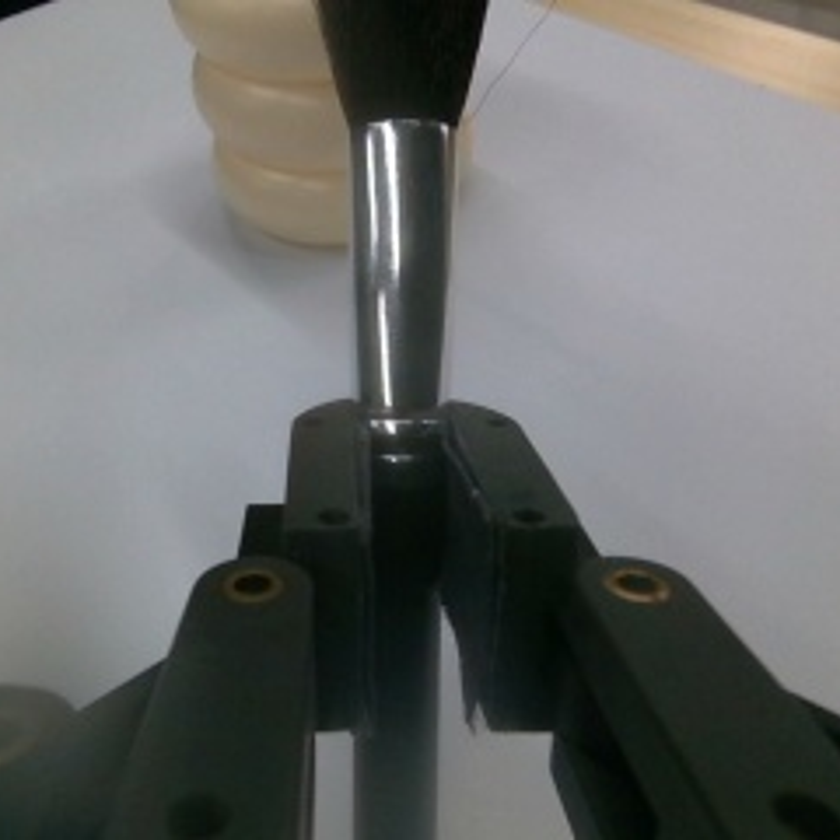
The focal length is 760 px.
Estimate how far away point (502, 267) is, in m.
0.270
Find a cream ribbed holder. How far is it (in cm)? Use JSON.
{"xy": [264, 75], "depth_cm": 23.6}
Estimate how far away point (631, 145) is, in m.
0.311
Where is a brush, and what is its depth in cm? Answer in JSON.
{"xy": [400, 43], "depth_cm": 8.0}
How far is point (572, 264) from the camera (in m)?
0.267
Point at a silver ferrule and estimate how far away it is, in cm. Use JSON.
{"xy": [400, 148], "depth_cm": 7.8}
